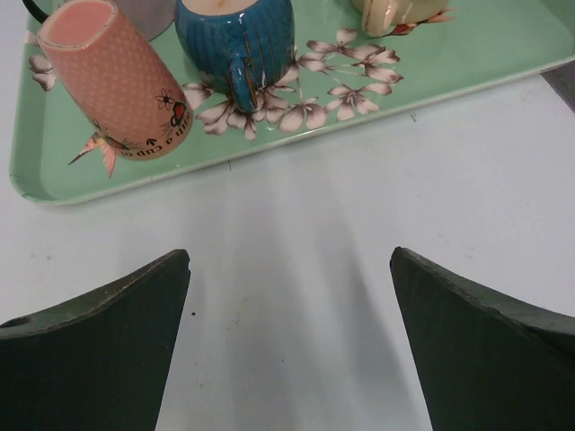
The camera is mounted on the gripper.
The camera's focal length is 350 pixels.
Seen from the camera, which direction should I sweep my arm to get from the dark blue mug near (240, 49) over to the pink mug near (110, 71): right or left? left
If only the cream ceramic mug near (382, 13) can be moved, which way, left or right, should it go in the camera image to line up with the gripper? left
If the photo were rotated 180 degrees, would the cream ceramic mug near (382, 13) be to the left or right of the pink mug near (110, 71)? left
